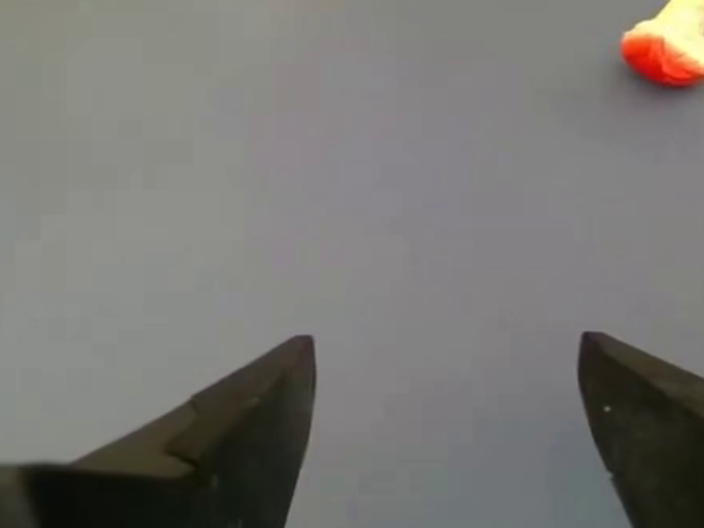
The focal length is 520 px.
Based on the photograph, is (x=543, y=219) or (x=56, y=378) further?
(x=56, y=378)

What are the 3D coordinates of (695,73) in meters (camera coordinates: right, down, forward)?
(0.112, -0.062, 0.159)

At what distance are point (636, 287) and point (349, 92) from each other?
4.89 inches

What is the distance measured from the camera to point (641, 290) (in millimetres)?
143

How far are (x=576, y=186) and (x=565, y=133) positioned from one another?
0.02m

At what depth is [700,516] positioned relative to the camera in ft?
0.21

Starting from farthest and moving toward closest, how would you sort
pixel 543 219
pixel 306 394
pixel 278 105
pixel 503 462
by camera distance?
pixel 278 105, pixel 543 219, pixel 503 462, pixel 306 394

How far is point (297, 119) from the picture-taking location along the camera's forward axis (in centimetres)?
20.1

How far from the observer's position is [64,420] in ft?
0.57

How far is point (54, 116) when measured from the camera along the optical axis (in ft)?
0.78

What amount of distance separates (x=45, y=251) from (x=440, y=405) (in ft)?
0.53

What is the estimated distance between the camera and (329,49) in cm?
21.2

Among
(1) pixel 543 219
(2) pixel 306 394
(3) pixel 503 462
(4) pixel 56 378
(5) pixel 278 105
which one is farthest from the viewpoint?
(5) pixel 278 105

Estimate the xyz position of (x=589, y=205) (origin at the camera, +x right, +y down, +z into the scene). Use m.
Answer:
(0.075, -0.019, 0.158)

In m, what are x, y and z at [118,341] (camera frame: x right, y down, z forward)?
(-0.079, 0.027, 0.182)

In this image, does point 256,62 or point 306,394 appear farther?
point 256,62

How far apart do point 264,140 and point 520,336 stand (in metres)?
0.12

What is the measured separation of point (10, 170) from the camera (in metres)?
0.23

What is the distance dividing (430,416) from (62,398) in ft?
0.40

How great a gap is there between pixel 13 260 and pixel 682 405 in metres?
0.23

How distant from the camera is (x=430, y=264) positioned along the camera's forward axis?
0.16m

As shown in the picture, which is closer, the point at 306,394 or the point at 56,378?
the point at 306,394

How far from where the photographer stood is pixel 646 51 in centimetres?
15.9
